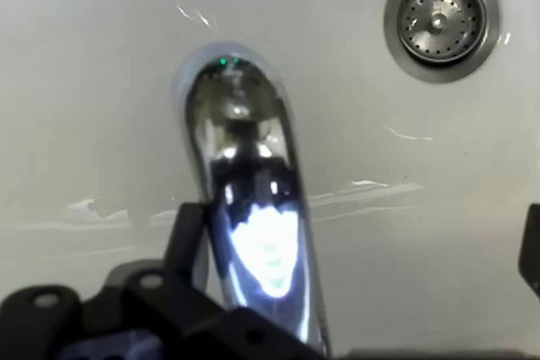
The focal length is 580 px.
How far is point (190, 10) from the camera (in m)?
0.492
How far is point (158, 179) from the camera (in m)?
0.507
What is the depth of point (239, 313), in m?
0.097
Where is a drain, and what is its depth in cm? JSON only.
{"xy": [442, 26], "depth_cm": 52.5}
